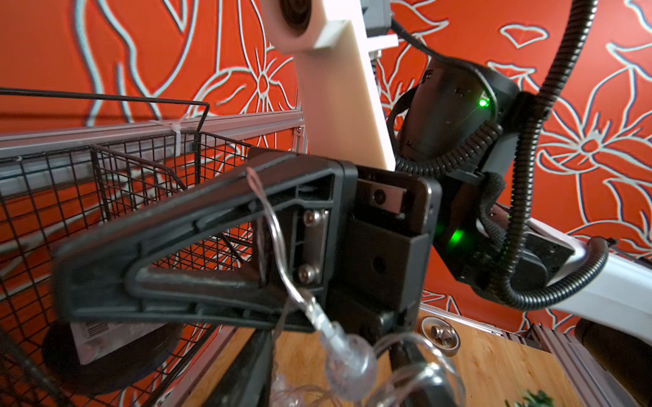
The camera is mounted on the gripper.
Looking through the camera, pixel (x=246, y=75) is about 412 millimeters away.
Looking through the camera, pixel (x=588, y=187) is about 532 millimeters away.
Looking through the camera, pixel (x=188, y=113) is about 320 millimeters away.
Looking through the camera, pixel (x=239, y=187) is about 85 millimeters away.
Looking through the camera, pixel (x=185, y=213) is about 74 millimeters away.
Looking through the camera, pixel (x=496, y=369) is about 531 millimeters away.
